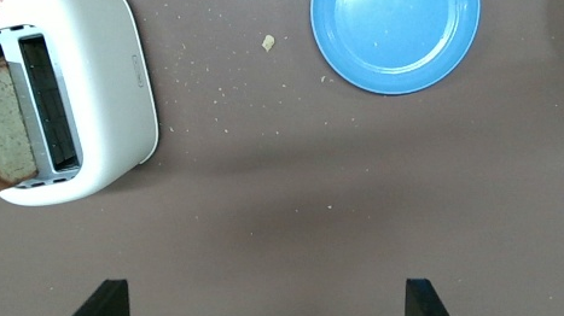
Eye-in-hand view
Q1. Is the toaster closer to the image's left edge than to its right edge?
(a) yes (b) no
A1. (a)

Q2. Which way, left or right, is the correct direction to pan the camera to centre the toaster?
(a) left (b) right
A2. (a)

